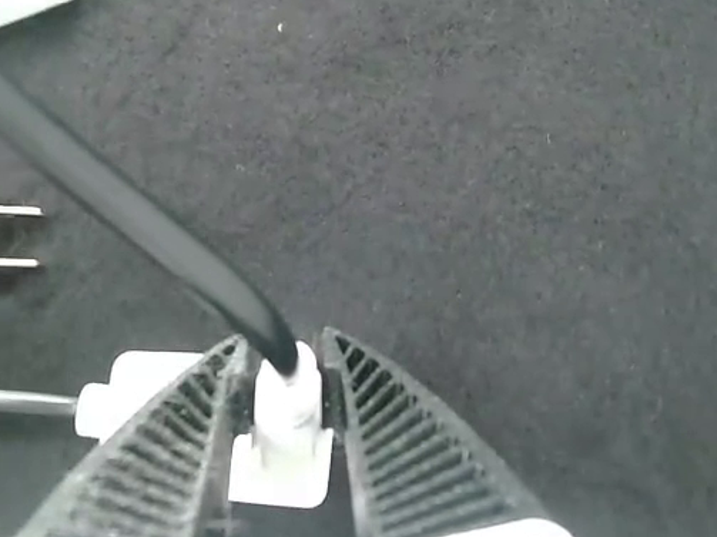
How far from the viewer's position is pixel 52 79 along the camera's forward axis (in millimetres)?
164

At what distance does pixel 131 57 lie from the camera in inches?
6.59

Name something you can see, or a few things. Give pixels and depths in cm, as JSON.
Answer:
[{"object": "white plug", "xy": [278, 455], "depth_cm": 12.0}]

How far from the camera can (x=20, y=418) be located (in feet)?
0.48

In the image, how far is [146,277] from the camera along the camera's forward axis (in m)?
0.16

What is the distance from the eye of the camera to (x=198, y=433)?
0.10 m

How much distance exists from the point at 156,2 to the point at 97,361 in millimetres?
95

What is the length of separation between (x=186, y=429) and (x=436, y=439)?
0.04 metres

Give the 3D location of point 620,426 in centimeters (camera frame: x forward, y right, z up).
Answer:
(16.6, 6.6, -4.0)

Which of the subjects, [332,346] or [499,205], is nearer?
[332,346]

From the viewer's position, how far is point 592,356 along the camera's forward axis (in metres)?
0.17

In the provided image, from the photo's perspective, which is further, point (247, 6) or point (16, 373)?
point (247, 6)

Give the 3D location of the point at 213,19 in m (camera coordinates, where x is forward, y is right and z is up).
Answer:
(0.172, -0.039, 0.067)

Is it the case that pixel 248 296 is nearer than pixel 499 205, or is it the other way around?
pixel 248 296

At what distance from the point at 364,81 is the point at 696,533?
142mm

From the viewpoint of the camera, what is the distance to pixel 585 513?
160 millimetres

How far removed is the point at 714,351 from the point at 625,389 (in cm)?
2.7

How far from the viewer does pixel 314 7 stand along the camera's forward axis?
6.96 inches
